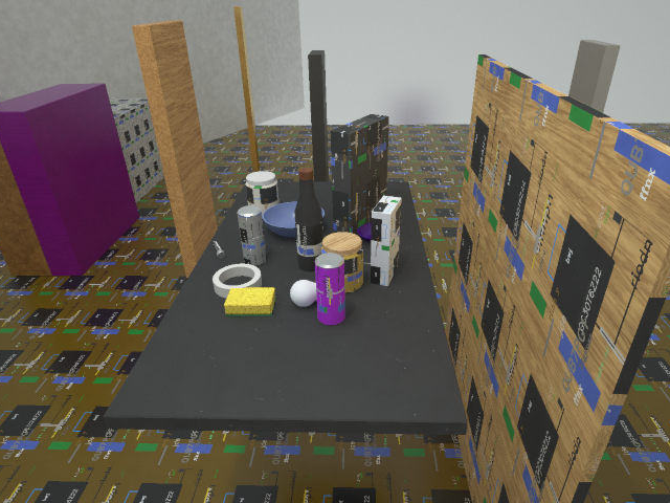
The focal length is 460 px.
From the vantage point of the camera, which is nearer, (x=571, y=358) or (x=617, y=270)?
(x=617, y=270)

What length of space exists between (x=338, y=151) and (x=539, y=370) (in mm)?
639

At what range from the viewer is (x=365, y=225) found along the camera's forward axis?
3.899 ft

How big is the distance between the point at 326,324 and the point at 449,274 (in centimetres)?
176.6

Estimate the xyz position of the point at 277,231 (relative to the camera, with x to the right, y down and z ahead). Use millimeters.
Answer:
(-143, -52, 1148)

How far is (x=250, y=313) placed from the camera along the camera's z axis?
0.899 metres

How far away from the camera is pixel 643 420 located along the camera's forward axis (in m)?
1.625

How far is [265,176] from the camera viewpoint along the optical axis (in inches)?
49.67

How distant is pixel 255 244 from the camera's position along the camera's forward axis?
1.037m

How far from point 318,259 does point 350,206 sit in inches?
13.47

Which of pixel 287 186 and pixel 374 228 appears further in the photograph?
pixel 287 186

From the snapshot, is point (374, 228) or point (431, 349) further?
point (374, 228)

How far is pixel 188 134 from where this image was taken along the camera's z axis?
2.367 metres

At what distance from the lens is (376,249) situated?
948 millimetres

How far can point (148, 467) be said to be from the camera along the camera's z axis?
1.525 metres

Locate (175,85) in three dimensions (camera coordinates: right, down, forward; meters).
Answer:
(-0.760, -0.790, 2.193)

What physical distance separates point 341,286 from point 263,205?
0.514 m
